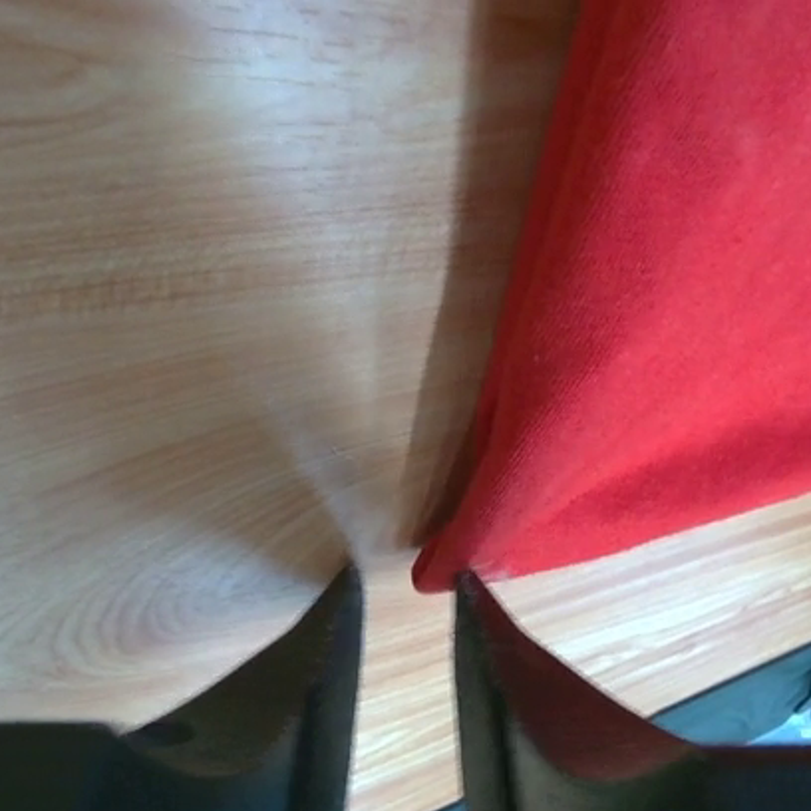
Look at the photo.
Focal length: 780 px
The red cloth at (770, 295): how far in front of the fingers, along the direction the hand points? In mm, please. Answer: 44 mm or so.
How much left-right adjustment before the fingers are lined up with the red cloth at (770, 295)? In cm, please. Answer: Something like 7.1 cm right.
